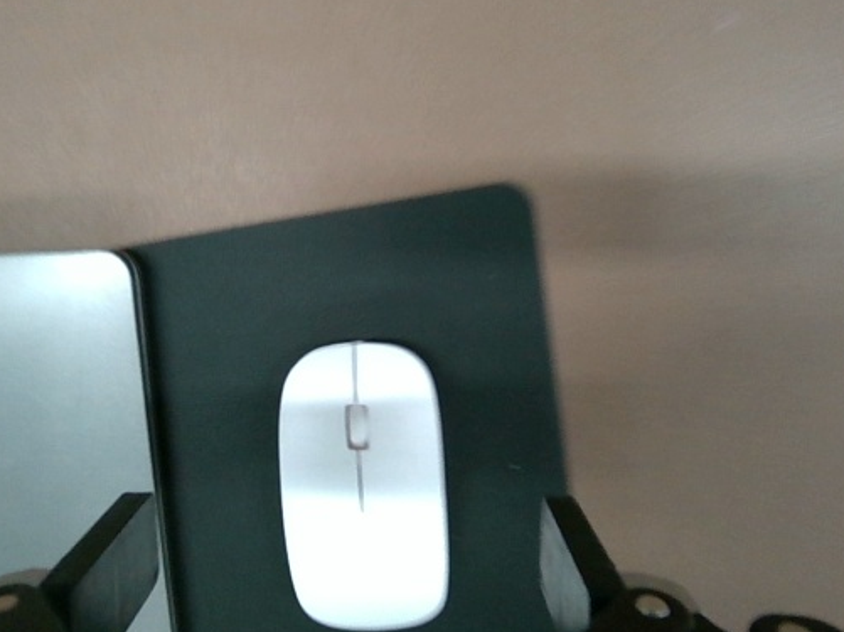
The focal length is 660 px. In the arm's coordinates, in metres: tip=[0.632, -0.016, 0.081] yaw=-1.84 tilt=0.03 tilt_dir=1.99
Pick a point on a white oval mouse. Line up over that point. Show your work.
White oval mouse: at (359, 412)
Where the gripper would land: (365, 437)
Gap right in the picture ≈ -0.001 m
Gap up in the picture ≈ 0.009 m
Picture right, in the arm's axes = (cos(yaw), sin(yaw)) = (cos(-1.84), sin(-1.84)) = (-0.266, -0.964)
Picture up, in the arm's axes = (-sin(yaw), cos(yaw)) = (0.964, -0.266)
Move = gap right · picture right + gap up · picture up = -0.001 · (-0.266, -0.964) + 0.009 · (0.964, -0.266) = (0.009, -0.001) m
New position = tip + move = (0.632, -0.016) + (0.009, -0.001) = (0.641, -0.017) m
Length of the move = √(0.009² + (-0.001)²) = 0.009 m
Lined up before the move (within 0.02 m)? 0.009 < 0.02, so yes
